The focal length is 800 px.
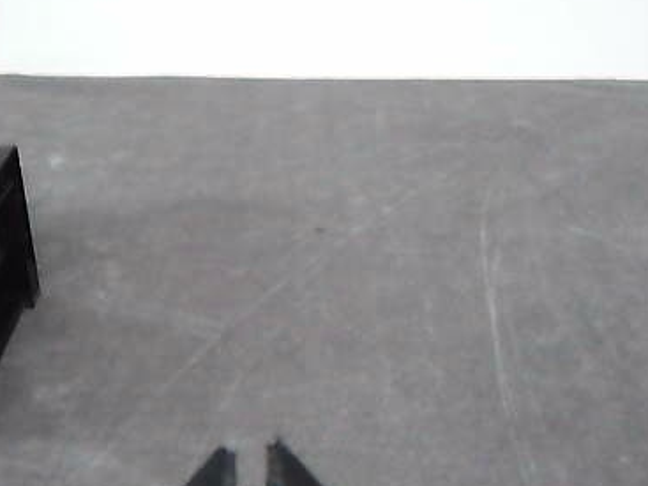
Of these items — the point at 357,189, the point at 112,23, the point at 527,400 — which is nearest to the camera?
the point at 527,400

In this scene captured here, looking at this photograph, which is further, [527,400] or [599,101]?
[599,101]

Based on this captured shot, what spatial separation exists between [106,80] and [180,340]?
1.266ft

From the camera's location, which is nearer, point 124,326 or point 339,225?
point 124,326

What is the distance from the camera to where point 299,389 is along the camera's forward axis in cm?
33.1

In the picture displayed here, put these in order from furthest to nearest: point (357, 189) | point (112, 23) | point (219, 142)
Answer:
point (112, 23) > point (219, 142) > point (357, 189)

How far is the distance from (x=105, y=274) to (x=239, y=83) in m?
0.326

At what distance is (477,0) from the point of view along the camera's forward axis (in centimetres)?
69.8

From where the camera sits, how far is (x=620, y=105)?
68.2 centimetres

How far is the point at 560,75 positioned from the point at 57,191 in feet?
1.517

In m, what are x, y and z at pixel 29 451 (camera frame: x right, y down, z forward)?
(-0.110, 0.078, 0.288)

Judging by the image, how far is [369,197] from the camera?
1.648ft

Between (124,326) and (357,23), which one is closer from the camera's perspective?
(124,326)

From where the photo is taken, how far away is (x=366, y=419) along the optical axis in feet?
1.045

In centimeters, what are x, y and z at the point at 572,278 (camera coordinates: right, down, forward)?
(12.9, 1.9, 42.9)

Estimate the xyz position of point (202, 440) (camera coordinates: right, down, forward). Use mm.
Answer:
(-47, 76, 301)

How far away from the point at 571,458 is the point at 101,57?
532 millimetres

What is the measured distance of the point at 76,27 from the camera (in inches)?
26.48

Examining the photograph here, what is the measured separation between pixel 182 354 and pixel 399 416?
99 mm

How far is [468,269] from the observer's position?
1.412 feet

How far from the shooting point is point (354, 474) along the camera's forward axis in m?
0.292

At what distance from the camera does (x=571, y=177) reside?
21.44 inches

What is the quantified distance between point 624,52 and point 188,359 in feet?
1.785
